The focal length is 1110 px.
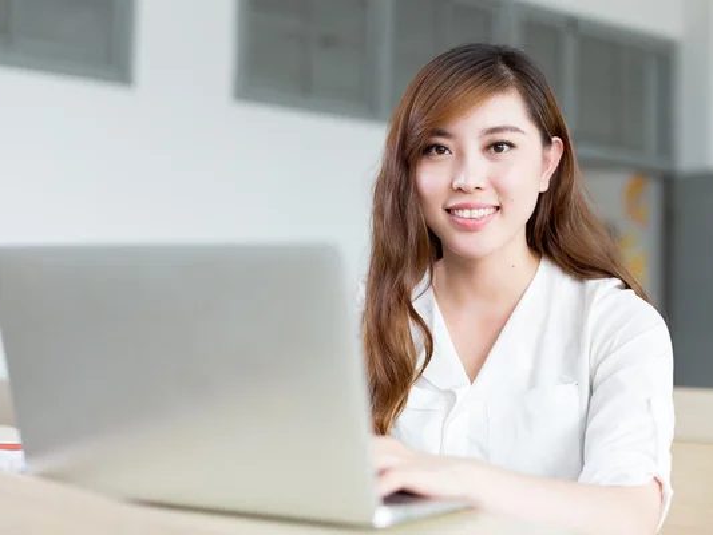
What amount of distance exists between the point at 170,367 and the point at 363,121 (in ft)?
16.5

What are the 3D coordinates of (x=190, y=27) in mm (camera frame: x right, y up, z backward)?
(-762, 1103, -5115)

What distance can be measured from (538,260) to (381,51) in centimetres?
428

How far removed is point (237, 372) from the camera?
0.83 meters

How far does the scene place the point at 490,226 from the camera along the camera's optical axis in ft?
5.51

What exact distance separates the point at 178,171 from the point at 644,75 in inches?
146

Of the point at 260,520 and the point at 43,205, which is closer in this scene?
the point at 260,520

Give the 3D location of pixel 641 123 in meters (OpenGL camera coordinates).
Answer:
(1.90, 0.96, -7.41)

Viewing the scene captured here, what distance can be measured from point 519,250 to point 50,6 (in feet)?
11.5

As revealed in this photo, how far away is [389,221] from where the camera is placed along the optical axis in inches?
72.9

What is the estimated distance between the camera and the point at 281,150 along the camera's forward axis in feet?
18.0

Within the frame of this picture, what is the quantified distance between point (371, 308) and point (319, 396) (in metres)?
1.06

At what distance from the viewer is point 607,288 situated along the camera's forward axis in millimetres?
1620

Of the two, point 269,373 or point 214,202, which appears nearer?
point 269,373

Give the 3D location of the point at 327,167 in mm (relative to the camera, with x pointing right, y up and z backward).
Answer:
(-150, 508, -5680)

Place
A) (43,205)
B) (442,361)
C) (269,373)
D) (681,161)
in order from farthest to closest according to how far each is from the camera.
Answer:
(681,161), (43,205), (442,361), (269,373)

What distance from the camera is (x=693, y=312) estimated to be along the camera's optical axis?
7.39 m

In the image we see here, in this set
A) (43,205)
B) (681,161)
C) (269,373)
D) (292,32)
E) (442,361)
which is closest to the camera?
(269,373)

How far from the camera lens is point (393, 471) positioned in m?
0.88

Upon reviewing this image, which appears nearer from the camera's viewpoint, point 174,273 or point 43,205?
point 174,273

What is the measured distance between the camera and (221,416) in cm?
84

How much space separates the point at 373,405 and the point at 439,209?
1.07ft

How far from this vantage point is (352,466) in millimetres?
769
